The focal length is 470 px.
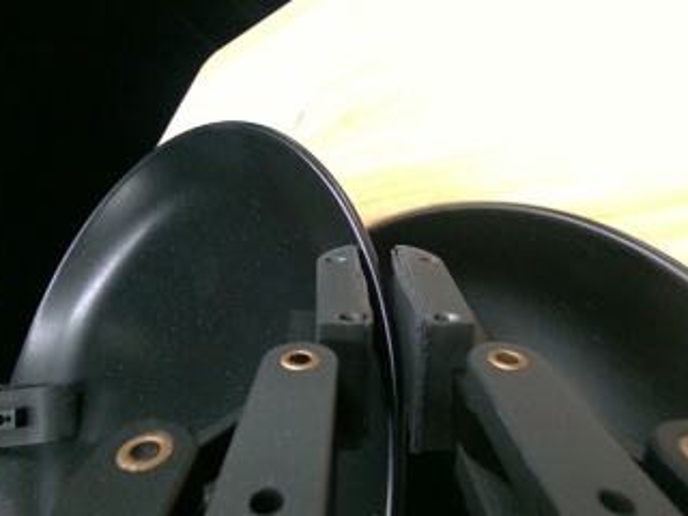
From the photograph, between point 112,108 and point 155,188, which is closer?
point 155,188

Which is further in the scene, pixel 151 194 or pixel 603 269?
pixel 151 194

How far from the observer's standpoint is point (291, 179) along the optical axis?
0.140 m

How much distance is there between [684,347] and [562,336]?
1.21 inches

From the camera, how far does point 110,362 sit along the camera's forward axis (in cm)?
19.6

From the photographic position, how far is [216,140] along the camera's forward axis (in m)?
0.168

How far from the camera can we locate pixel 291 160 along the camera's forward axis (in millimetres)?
136

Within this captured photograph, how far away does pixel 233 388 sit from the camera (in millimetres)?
153

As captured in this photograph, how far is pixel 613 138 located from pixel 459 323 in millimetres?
154

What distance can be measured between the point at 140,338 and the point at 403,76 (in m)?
0.229

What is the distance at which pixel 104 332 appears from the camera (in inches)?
8.00

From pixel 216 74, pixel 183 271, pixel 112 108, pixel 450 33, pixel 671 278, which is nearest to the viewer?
pixel 671 278

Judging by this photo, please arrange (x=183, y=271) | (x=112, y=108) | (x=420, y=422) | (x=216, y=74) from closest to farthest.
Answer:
(x=420, y=422) < (x=183, y=271) < (x=216, y=74) < (x=112, y=108)

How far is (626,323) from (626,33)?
148 millimetres

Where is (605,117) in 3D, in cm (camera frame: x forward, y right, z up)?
(19.2, 10.7, 5.8)

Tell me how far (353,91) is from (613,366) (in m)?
0.270

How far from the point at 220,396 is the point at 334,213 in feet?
0.264

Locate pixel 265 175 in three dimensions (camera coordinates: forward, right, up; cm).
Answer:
(15.4, -2.6, 2.7)

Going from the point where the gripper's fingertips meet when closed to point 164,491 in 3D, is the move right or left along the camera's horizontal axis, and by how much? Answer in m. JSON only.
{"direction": "left", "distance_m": 0.026}

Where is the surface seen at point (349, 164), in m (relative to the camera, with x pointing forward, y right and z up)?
(0.296, 0.003, 0.059)

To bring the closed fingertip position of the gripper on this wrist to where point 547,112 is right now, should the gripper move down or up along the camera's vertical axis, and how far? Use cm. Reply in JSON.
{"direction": "up", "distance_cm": 7.2}

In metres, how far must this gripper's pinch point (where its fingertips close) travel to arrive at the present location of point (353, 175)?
0.184

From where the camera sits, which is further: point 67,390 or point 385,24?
point 385,24

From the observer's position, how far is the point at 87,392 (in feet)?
0.656

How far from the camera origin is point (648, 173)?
16.9cm

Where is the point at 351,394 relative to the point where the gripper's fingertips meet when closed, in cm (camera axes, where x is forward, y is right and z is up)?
(-3.7, -0.6, -1.6)

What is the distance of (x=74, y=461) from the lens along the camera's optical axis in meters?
0.201
